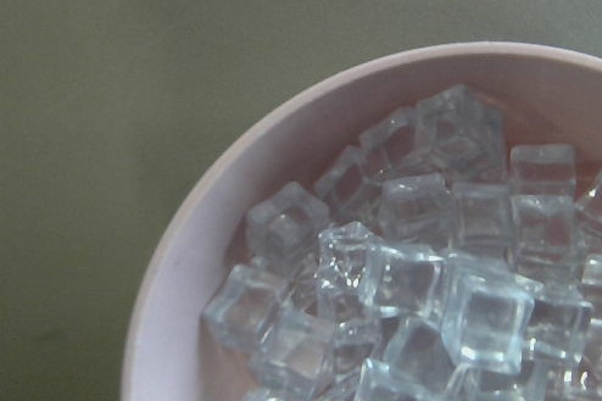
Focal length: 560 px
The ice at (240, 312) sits 200 millimeters from the camera.
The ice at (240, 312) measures 22 millimeters across.
